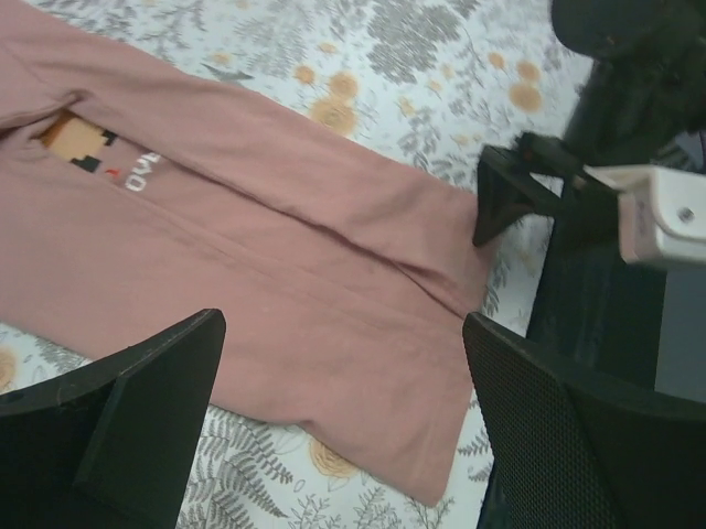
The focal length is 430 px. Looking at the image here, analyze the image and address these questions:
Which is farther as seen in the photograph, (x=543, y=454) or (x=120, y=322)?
(x=120, y=322)

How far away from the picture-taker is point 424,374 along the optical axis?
33.7 centimetres

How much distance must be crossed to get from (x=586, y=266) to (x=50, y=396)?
431 mm

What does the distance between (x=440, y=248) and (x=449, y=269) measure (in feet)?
0.07

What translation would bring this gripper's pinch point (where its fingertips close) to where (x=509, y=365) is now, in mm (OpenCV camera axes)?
(42, 6, -43)

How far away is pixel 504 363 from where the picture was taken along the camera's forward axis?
10.9 centimetres

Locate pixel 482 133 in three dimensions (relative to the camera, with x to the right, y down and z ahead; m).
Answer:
(0.140, -0.137, 0.438)

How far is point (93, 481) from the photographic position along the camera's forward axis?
0.243 feet

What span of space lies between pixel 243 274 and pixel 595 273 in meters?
0.32

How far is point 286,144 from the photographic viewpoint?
0.39 metres

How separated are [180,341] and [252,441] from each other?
212mm

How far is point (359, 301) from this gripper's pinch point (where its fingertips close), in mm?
200

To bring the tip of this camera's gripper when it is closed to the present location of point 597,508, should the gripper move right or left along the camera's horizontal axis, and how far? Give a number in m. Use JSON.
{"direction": "right", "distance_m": 0.043}

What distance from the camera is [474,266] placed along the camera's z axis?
37.8 centimetres

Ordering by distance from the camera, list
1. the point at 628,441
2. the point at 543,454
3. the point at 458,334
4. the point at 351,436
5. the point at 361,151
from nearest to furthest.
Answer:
1. the point at 628,441
2. the point at 543,454
3. the point at 351,436
4. the point at 458,334
5. the point at 361,151

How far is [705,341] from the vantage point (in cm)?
39.8

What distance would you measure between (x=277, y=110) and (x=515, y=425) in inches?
14.37

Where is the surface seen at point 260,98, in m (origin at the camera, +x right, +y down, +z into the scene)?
(-0.078, -0.158, 0.401)

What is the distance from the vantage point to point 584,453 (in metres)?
0.07

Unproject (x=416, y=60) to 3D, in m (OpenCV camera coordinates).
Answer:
(0.077, -0.222, 0.457)

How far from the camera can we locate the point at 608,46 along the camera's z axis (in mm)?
204

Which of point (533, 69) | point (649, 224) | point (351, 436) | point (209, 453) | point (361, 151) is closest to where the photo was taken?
point (649, 224)

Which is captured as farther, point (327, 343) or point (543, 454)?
point (327, 343)

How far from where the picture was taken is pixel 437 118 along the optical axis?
0.43 meters

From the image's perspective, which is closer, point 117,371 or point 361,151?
point 117,371

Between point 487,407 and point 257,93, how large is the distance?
0.37 m

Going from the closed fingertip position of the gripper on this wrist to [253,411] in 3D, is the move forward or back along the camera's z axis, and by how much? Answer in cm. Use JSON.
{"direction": "forward", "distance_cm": 15.4}
